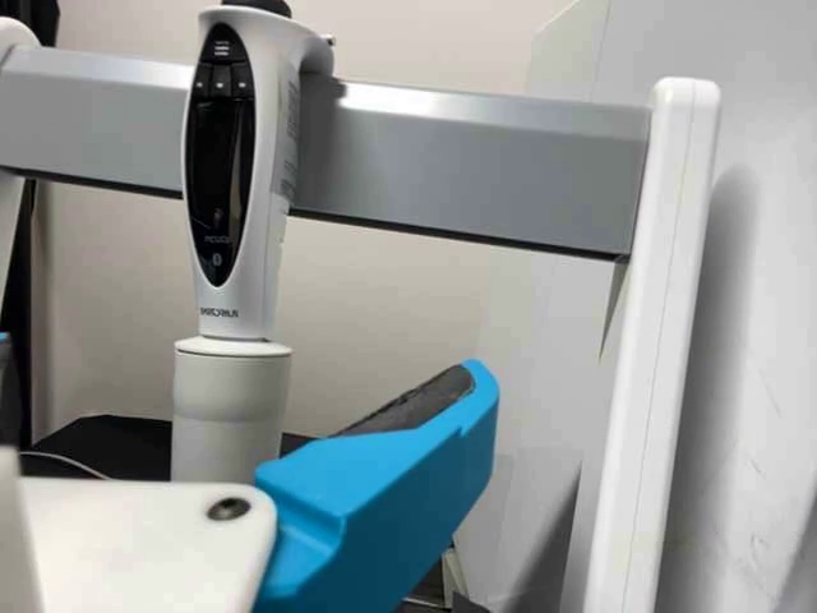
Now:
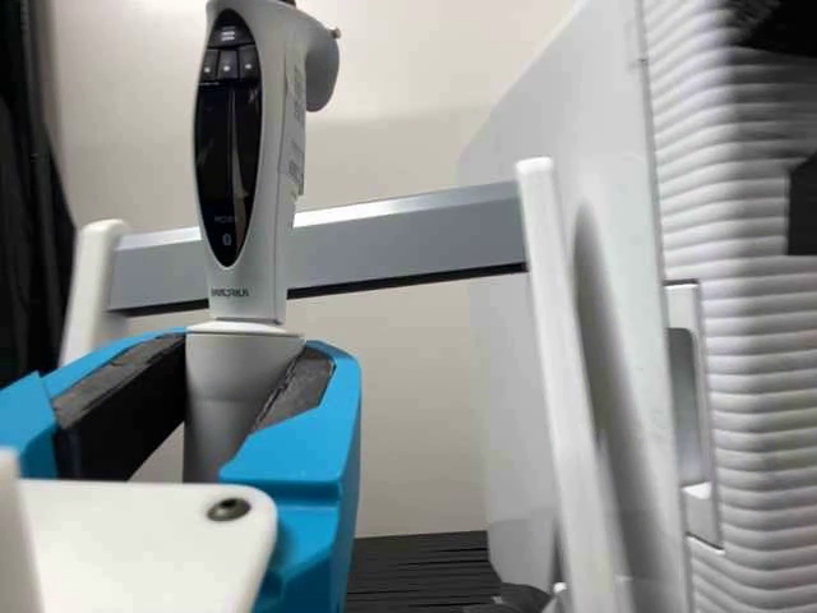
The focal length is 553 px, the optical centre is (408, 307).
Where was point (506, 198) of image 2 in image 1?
[626, 137]
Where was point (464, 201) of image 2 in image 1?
[556, 124]
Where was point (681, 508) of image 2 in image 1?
out of view
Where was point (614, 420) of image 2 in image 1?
[676, 502]
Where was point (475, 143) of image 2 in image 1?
[572, 21]
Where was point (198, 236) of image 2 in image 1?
[131, 78]
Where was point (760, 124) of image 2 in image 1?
out of view
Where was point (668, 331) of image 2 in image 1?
out of view
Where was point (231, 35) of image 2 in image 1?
moved
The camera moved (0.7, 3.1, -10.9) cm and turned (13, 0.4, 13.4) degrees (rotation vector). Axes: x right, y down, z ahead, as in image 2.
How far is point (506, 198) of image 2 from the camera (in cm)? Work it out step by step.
In image 1: (626, 137)
Lens distortion: small
Without the rotation = (626, 137) rotated by (-13, -0.4, -13.4) degrees = (582, 224)
Parallax in x = 582 − 506 = 76 px
Pixels from centre = 582 − 408 = 174 px
Depth = (focal length × move right − pixels from centre × move ahead) / parallax = (553 × 0.7 − 174 × (-10.9)) / 76 = (387.1 − (-1896.6)) / 76 = 2283.7 / 76 = 30.0 cm
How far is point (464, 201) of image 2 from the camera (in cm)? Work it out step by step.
In image 1: (556, 124)
Lens distortion: small
Without the rotation = (556, 124) rotated by (-13, -0.4, -13.4) degrees = (514, 228)
Parallax in x = 514 − 464 = 50 px
Pixels from centre = 514 − 408 = 106 px
Depth = (focal length × move right − pixels from centre × move ahead) / parallax = (553 × 0.7 − 106 × (-10.9)) / 50 = (387.1 − (-1155.4)) / 50 = 1542.5 / 50 = 30.9 cm
